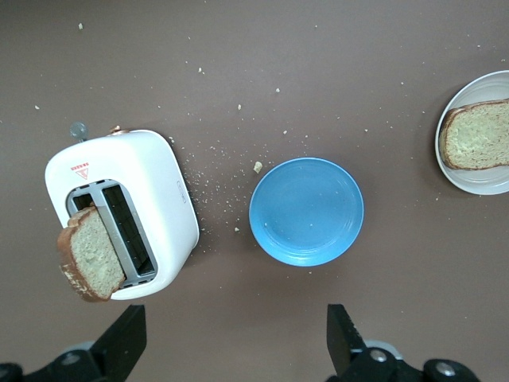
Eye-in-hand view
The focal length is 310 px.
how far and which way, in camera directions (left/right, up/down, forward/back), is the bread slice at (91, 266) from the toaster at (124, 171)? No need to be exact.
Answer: Left 31 mm, down 113 mm, back 21 mm
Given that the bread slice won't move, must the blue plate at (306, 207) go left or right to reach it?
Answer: Left
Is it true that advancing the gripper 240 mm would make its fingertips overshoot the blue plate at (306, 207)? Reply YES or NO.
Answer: NO
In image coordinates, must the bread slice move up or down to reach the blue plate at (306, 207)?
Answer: Up
